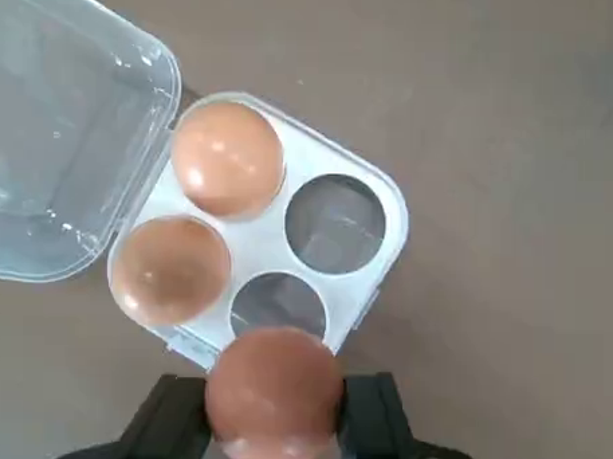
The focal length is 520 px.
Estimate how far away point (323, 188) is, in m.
0.225
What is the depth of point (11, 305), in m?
0.254
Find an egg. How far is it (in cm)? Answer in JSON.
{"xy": [274, 397], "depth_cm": 12.0}
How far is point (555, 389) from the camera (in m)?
0.239
